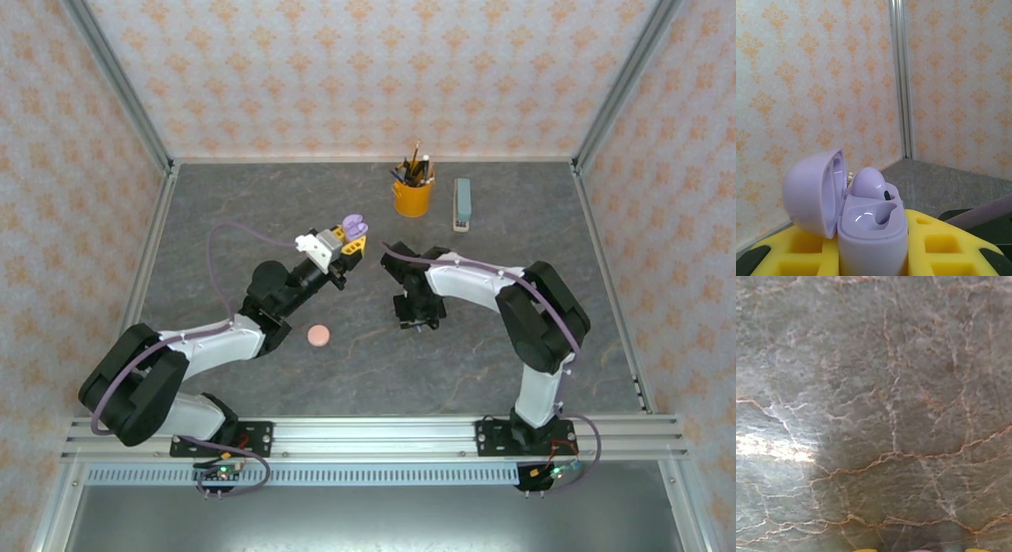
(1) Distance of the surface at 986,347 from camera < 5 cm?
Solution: no
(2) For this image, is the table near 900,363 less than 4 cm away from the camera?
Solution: no
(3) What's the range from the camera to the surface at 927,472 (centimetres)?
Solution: 7.9 cm
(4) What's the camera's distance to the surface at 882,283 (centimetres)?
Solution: 6.7 cm
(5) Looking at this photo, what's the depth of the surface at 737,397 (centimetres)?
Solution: 8.0 cm
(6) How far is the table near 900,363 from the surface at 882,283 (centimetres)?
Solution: 1.6 cm
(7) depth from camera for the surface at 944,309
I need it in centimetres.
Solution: 6.7 cm
